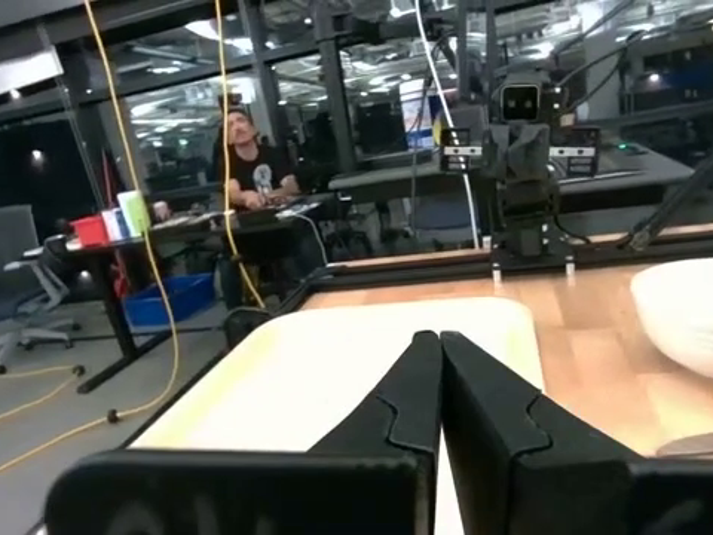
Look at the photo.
Looking through the camera, pixel (637, 393) is about forty centimetres away.
Comparing how far pixel (403, 185) and pixel (138, 379) are from the camera, the farther is pixel (138, 379).
The depth of pixel (101, 124) exceeds that of pixel (391, 275) by three hundred thirty-nine centimetres.
